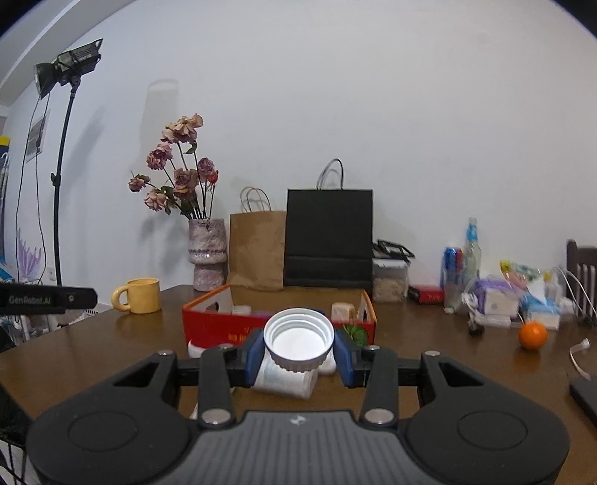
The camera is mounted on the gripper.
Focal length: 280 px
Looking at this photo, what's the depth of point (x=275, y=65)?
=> Close to 83.8cm.
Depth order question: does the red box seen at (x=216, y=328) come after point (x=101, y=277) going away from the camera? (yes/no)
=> No
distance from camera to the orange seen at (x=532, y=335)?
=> Close to 38.1cm.
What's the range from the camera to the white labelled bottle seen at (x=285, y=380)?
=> 31.9cm or so.
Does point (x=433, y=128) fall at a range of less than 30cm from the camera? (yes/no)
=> No
